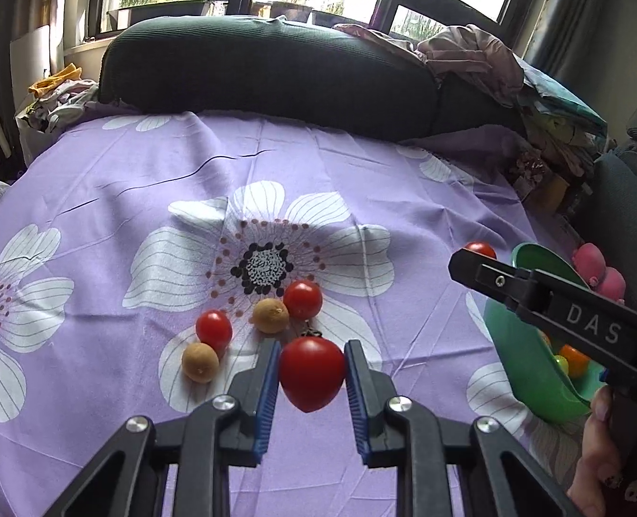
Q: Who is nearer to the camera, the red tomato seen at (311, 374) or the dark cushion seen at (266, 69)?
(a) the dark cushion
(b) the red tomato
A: (b)
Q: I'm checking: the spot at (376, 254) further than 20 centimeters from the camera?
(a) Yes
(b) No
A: (a)
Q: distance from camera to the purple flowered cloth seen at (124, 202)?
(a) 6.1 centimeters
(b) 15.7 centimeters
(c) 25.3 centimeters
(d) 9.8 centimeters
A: (c)
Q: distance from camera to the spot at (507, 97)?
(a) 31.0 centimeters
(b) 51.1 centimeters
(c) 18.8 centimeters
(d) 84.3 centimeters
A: (b)
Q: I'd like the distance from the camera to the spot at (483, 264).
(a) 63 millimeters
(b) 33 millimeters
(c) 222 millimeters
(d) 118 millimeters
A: (d)
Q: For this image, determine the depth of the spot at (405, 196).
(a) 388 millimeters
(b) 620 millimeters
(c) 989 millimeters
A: (a)
